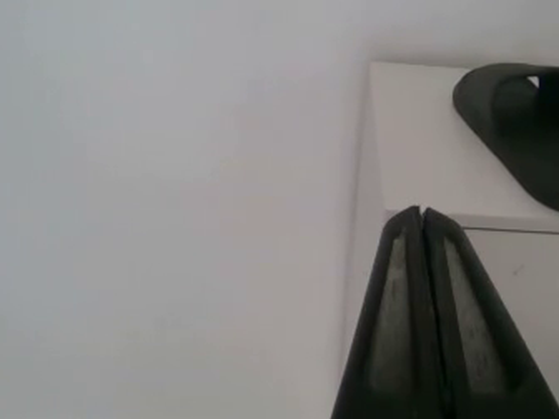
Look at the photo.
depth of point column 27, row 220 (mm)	660
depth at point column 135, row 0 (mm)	529
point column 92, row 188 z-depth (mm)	632
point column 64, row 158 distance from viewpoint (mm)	616
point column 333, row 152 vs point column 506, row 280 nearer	point column 506, row 280
